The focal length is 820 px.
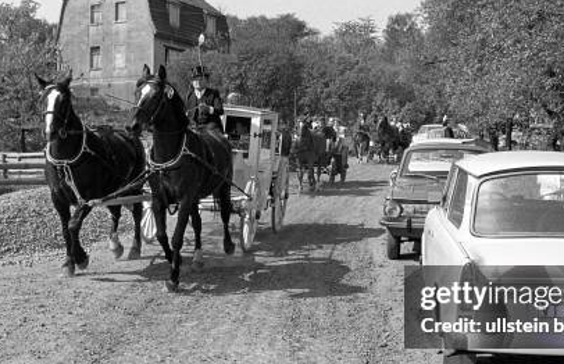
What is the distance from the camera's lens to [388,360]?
718cm

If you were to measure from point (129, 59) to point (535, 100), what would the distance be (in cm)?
4289

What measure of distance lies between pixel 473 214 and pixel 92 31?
55.4m

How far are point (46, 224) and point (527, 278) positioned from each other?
10055 millimetres

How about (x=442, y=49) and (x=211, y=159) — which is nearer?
(x=211, y=159)

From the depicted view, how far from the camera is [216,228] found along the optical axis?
1566 centimetres

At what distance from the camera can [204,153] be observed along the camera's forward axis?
11.0 metres

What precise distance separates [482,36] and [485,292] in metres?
17.9

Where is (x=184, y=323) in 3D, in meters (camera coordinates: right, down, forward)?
(-1.01, 1.46, 8.52)

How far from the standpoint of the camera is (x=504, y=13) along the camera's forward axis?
16.4 meters

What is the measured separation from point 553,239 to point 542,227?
11.0 inches

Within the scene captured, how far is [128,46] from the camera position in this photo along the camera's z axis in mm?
57545

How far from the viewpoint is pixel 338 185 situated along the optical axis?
88.6 feet

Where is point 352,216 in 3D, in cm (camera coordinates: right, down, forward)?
(156, 76, 1819)

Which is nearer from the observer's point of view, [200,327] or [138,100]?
[200,327]

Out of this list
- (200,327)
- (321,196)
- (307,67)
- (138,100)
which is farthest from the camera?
(307,67)

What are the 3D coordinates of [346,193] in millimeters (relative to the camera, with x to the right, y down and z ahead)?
(1866, 341, 23689)

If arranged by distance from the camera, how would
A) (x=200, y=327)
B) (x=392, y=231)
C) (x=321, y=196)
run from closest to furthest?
(x=200, y=327)
(x=392, y=231)
(x=321, y=196)

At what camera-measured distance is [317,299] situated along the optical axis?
32.1ft

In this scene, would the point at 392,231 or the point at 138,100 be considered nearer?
the point at 138,100

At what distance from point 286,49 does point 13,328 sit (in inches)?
1527

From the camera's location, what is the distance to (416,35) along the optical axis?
180 ft

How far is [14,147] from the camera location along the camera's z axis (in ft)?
120
